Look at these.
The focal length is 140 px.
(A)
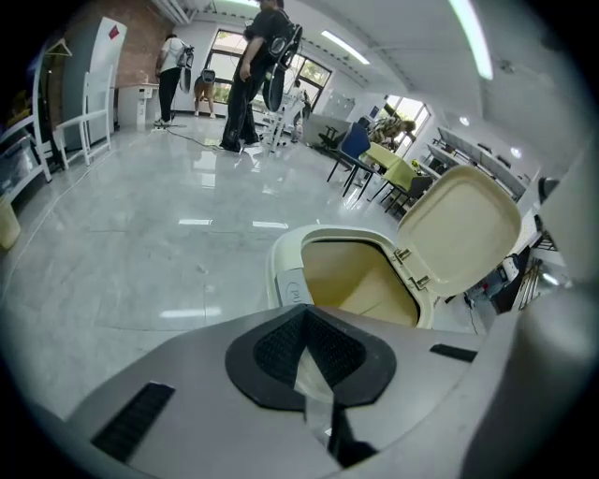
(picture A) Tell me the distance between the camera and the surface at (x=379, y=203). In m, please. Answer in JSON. {"estimate_m": 2.25}
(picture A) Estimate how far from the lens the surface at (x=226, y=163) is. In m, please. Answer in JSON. {"estimate_m": 1.11}
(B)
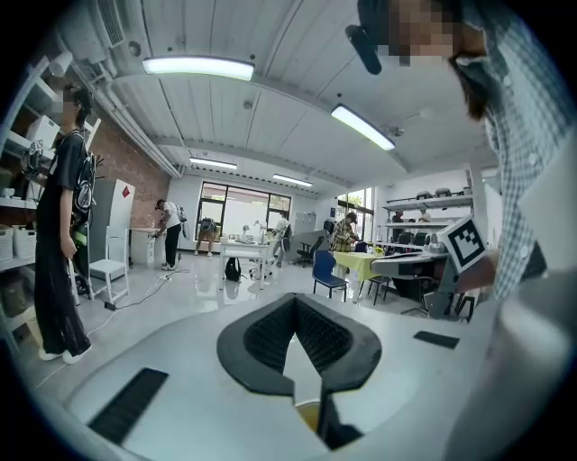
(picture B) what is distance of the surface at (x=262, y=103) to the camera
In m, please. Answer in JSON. {"estimate_m": 1.55}
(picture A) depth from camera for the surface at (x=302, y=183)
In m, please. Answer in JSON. {"estimate_m": 1.41}
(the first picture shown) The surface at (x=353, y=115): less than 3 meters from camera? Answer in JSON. {"estimate": false}
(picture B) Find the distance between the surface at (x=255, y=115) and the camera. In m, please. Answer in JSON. {"estimate_m": 1.81}
